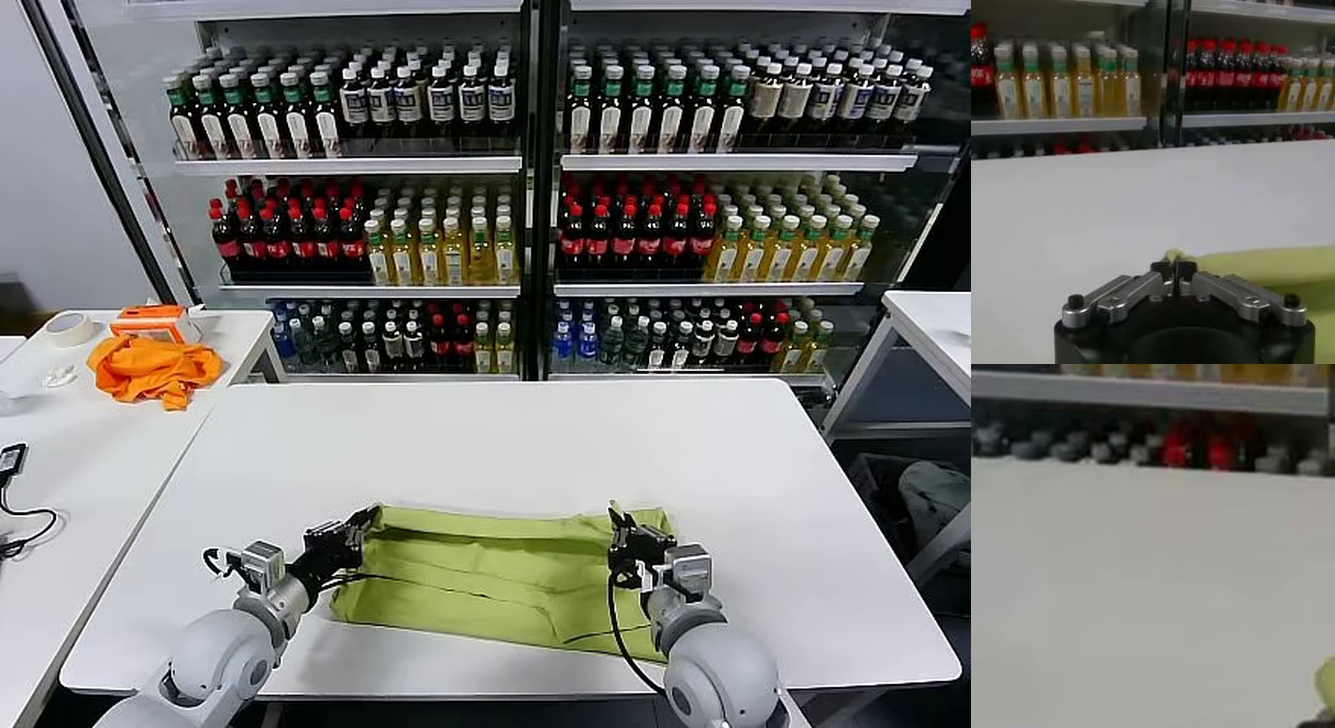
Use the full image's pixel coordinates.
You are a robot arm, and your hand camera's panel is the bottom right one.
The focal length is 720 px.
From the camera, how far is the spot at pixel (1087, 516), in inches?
approx. 21.5 inches
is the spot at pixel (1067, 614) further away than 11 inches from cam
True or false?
true
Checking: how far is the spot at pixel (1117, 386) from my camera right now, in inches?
approx. 44.9 inches
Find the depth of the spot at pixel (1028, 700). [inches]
approx. 14.8 inches
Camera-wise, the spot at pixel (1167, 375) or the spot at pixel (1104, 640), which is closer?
the spot at pixel (1104, 640)
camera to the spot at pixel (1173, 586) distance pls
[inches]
approx. 17.7 inches
